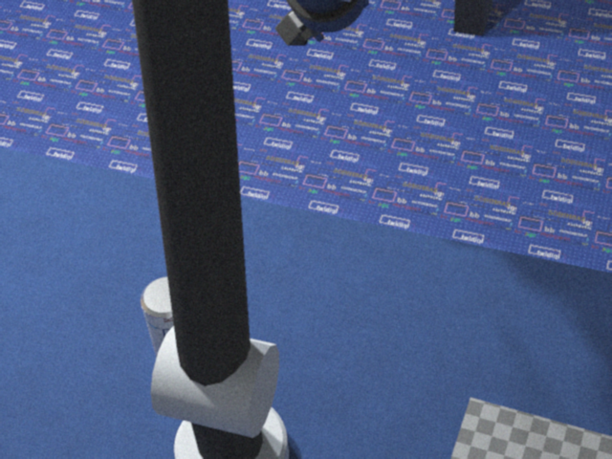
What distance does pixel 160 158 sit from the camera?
85.0cm

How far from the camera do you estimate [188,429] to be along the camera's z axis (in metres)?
1.149

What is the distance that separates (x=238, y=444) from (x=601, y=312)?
0.450 m

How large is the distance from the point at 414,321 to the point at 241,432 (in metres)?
0.311

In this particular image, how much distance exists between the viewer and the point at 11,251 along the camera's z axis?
1367 millimetres

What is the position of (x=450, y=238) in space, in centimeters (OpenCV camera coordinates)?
(29.5, 1.8, 226.0)

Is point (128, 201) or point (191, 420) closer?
point (191, 420)

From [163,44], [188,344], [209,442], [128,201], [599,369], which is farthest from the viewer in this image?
[128,201]

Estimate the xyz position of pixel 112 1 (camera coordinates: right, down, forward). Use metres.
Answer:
(-0.494, -0.582, 2.834)

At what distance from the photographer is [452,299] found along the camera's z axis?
1280 millimetres

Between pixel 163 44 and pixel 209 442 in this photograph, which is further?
pixel 209 442

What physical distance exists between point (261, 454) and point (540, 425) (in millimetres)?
295

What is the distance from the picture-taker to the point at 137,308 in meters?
1.299

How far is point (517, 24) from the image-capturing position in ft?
8.795

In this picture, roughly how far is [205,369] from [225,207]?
0.182 metres

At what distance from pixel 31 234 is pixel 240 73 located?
131.2cm

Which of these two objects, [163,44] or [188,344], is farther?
[188,344]

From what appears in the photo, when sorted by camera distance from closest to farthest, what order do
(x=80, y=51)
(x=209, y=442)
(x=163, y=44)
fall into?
(x=163, y=44) < (x=209, y=442) < (x=80, y=51)

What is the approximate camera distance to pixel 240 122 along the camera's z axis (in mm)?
2516

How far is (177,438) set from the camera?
3.756 feet

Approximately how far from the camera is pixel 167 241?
0.909 metres

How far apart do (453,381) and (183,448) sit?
11.87 inches

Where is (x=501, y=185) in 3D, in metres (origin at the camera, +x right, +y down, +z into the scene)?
(0.413, -0.092, 2.345)
